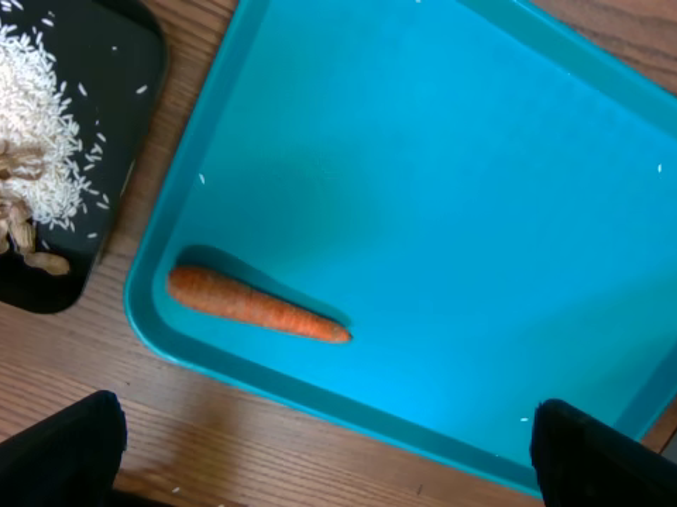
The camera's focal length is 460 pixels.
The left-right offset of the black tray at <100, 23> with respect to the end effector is 5.1 in left.
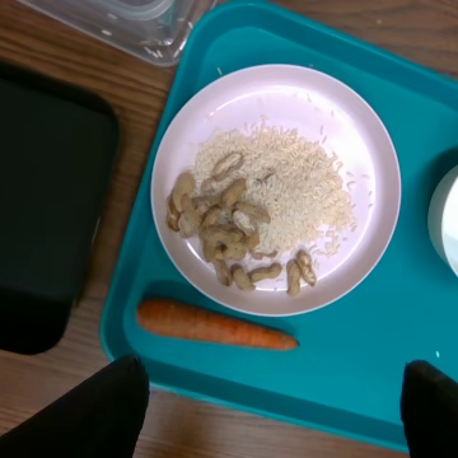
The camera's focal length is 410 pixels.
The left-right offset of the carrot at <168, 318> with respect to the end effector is 3.1 in left.
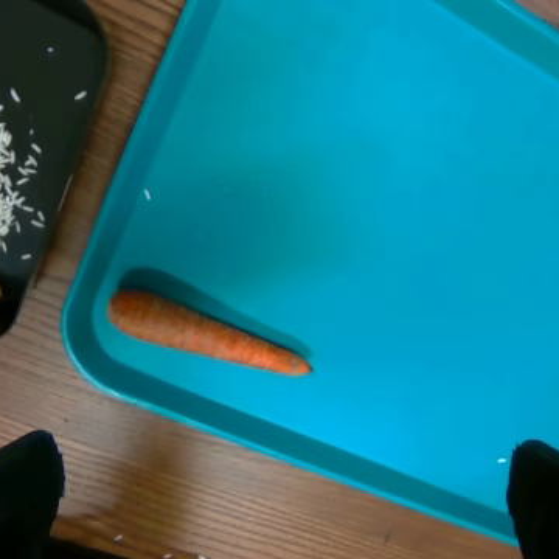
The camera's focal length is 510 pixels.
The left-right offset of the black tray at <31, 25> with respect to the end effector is 5.2 in left.
